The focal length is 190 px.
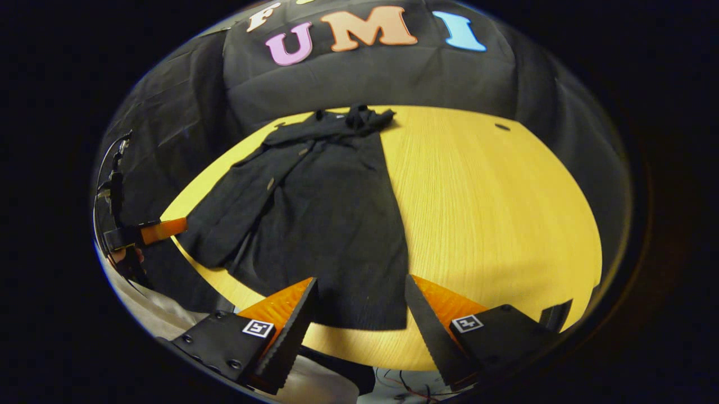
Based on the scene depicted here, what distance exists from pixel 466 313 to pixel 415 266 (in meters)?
0.100

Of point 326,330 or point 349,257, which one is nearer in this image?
point 326,330

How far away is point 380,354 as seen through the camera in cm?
11.8

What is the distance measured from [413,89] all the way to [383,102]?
0.144m

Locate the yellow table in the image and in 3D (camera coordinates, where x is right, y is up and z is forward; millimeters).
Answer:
[488, 208], at (187, 18, 210)

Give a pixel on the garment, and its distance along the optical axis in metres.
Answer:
(331, 224), 0.224 metres

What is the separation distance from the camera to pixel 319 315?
14.9cm

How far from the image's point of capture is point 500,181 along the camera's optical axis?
0.814 ft

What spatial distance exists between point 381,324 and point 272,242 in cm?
16.6

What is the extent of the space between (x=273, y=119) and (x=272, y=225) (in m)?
0.944

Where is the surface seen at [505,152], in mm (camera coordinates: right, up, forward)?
(373, 188, 318)

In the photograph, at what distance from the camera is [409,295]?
13.3 cm

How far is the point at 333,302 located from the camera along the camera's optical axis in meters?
0.156

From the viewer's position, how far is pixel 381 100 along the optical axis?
624 millimetres

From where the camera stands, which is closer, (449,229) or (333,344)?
(333,344)

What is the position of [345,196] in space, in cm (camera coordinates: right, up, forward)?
(-1.3, 3.7, 25.6)

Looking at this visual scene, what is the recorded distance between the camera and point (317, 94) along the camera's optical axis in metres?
0.662

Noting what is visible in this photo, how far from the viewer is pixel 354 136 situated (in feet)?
1.211

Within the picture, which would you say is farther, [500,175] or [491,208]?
[500,175]
